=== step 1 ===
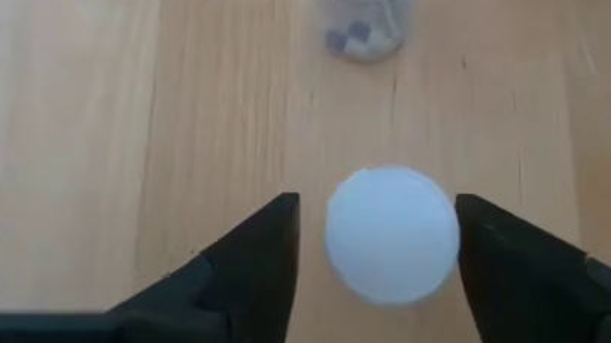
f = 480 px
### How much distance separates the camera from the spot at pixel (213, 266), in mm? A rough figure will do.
About 75 millimeters from the camera.

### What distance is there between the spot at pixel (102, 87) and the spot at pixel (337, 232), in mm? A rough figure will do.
Just about 114 millimeters.

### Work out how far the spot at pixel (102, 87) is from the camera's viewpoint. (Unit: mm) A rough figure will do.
169 millimeters, roughly.

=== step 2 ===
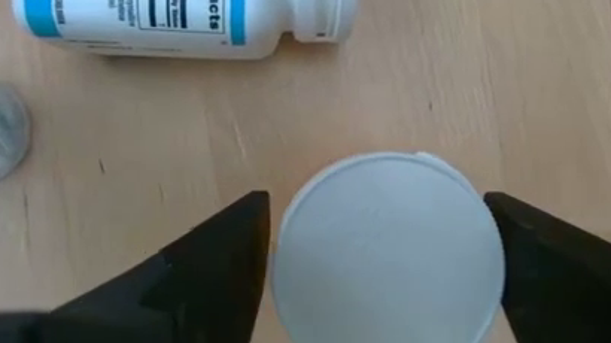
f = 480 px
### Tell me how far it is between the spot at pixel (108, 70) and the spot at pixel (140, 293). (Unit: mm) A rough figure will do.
Estimated: 105 millimeters.

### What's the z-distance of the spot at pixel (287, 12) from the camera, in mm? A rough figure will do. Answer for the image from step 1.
168 millimeters from the camera.

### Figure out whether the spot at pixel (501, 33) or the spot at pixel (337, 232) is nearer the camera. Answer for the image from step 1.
Should be the spot at pixel (337, 232).

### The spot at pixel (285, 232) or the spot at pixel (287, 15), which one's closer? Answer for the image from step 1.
The spot at pixel (285, 232) is the nearer one.

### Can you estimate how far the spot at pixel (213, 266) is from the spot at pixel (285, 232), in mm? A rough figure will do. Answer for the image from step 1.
About 20 millimeters, straight-line.

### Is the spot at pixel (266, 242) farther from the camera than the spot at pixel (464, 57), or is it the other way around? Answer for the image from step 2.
The spot at pixel (464, 57), it's more distant.

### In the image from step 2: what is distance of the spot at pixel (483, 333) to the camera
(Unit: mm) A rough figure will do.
Roughly 91 millimeters from the viewpoint.

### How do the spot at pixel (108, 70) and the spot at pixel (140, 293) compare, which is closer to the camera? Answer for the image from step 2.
The spot at pixel (140, 293) sits closer.

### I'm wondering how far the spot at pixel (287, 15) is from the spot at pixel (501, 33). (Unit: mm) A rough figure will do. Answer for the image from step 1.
It's about 75 millimeters.

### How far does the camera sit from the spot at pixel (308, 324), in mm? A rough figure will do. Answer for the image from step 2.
I'd estimate 91 millimeters.

